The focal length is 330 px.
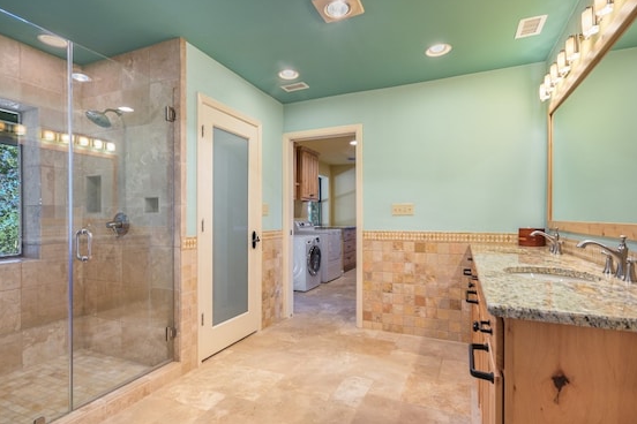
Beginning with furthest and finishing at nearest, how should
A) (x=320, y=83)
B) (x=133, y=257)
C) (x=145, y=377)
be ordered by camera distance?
(x=320, y=83)
(x=133, y=257)
(x=145, y=377)

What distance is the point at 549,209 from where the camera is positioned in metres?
2.59

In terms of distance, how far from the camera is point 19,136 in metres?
2.31

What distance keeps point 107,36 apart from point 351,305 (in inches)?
138

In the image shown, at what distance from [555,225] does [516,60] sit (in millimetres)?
1338

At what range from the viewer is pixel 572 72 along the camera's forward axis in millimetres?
1962

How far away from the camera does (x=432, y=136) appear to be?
10.0 ft

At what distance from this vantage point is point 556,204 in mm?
2423

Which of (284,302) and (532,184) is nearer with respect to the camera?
(532,184)

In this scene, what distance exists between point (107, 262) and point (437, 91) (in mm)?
3145

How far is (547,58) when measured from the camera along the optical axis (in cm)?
263

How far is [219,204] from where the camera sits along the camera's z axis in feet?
8.92

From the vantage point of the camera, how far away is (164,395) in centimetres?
202

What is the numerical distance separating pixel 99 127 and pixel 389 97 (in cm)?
253

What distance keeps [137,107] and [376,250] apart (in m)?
2.39

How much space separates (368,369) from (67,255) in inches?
95.4

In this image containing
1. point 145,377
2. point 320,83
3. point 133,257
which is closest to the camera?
point 145,377

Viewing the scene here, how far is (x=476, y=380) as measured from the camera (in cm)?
219

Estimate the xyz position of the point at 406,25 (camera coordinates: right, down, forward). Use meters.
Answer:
(0.56, -1.20, 2.14)

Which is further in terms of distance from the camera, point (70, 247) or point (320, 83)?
point (320, 83)

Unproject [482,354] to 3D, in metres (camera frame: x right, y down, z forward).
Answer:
(0.68, 0.59, 1.39)

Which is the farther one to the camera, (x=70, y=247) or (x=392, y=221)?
(x=392, y=221)

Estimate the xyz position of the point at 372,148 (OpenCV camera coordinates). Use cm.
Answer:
(52, -63, 326)
